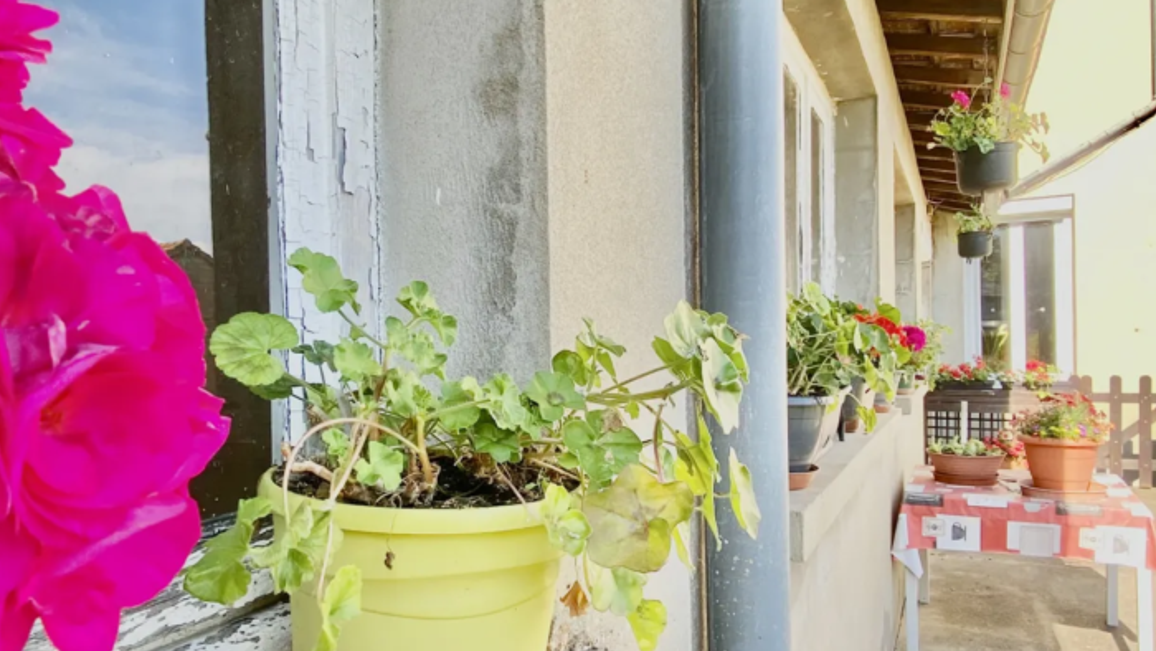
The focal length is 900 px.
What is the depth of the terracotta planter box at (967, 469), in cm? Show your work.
Edge pixels: (930, 458), (1005, 460)
Real size ≈ 34.0 cm
Apparent size = sqrt((1005 - 930)^2 + (460 - 458)^2) = 75 px
Distance from the camera = focal length * real size / apparent size = 900 * 34.0 / 75 = 408.0 cm
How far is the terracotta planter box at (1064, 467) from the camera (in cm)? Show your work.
Edge pixels: (1023, 444), (1099, 444)
Real size ≈ 32.2 cm
Apparent size = 1099 - 1023 = 76 px
Distance from the camera = focal length * real size / apparent size = 900 * 32.2 / 76 = 381.3 cm
